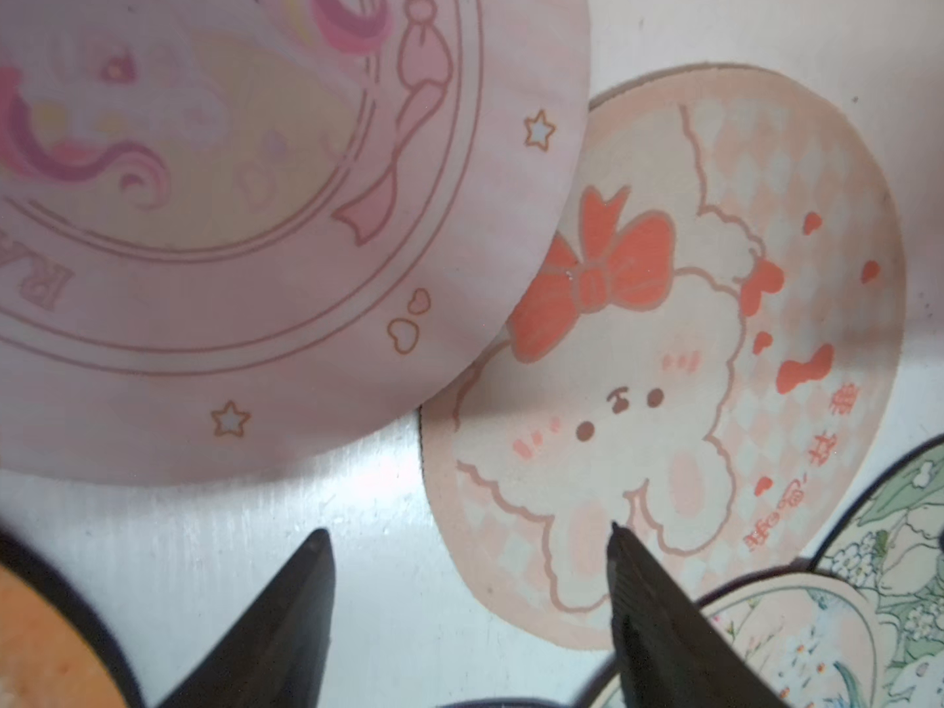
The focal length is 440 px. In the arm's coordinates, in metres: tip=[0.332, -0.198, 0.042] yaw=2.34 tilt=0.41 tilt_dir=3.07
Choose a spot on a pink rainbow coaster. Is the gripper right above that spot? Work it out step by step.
Pink rainbow coaster: pixel (141, 192)
Spot straight below the gripper: (432, 484)
Error right in the picture ≈ -0.058 m
Error up in the picture ≈ 0.072 m
Picture right, in the arm's axes = (cos(yaw), sin(yaw)) = (cos(2.34), sin(2.34)) = (-0.696, 0.718)
Picture up, in the arm's axes = (-sin(yaw), cos(yaw)) = (-0.718, -0.696)
Move = error right × picture right + error up × picture up = -0.058 × (-0.696, 0.718) + 0.072 × (-0.718, -0.696) = (-0.011, -0.092) m
Target = tip + move = (0.332, -0.198) + (-0.011, -0.092) = (0.321, -0.290) m
Distance to move = √((-0.011)² + (-0.092)²) = 0.093 m
Lined up (within 0.02 m)? 0.093 ≥ 0.02, so no
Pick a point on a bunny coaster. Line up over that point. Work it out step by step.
Bunny coaster: pixel (686, 397)
Spot straight below the gripper: (432, 484)
Error right in the picture ≈ 0.083 m
Error up in the picture ≈ 0.013 m
Picture right, in the arm's axes = (cos(yaw), sin(yaw)) = (cos(2.34), sin(2.34)) = (-0.696, 0.718)
Picture up, in the arm's axes = (-sin(yaw), cos(yaw)) = (-0.718, -0.696)
Move = error right × picture right + error up × picture up = 0.083 × (-0.696, 0.718) + 0.013 × (-0.718, -0.696) = (-0.067, 0.051) m
Target = tip + move = (0.332, -0.198) + (-0.067, 0.051) = (0.265, -0.147) m
Distance to move = √((-0.067)² + 0.051²) = 0.084 m
Lined up already (within 0.02 m)? 0.084 ≥ 0.02, so no
